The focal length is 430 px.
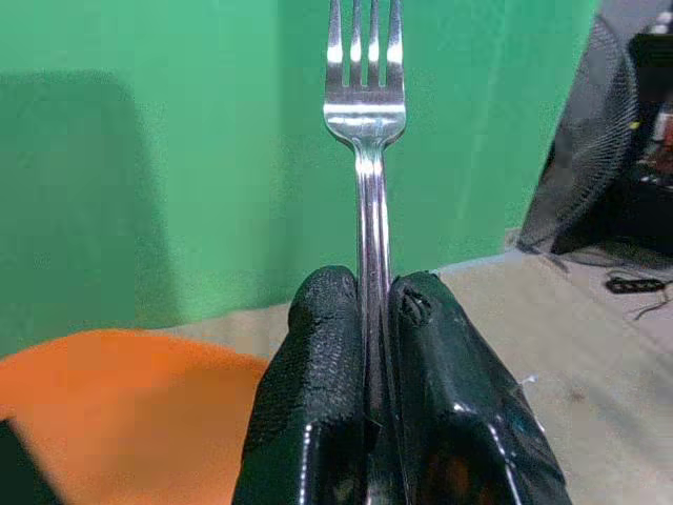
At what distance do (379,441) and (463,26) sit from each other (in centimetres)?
29.2

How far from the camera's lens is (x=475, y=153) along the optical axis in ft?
1.150

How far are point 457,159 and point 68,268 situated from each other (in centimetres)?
28.9

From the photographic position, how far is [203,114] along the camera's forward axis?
0.249m

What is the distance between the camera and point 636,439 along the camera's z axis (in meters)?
0.266

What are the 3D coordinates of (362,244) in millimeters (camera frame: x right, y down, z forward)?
(5, -2, 100)

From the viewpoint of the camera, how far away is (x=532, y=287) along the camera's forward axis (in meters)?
0.390

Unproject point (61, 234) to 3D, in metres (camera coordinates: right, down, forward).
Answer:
(-0.164, -0.011, 0.252)

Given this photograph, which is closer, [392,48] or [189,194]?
[392,48]

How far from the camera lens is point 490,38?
0.299 m

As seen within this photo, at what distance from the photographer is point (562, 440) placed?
261mm

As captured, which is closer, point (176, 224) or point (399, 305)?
point (399, 305)

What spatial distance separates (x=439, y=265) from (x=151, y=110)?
0.909ft

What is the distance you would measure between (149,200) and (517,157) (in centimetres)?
29.9

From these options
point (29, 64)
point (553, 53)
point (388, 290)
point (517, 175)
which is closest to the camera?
point (388, 290)

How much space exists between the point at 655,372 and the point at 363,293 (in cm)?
32.9

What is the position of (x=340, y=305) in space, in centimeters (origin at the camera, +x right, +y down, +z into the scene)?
(0.0, 1.0, 8.0)

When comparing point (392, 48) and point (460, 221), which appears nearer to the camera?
point (392, 48)

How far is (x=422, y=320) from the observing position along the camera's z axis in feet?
0.236

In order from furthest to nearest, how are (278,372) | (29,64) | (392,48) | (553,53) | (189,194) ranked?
(553,53) → (189,194) → (29,64) → (392,48) → (278,372)

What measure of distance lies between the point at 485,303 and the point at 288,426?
0.337m

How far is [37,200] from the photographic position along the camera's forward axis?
237 mm

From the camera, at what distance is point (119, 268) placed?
0.909ft
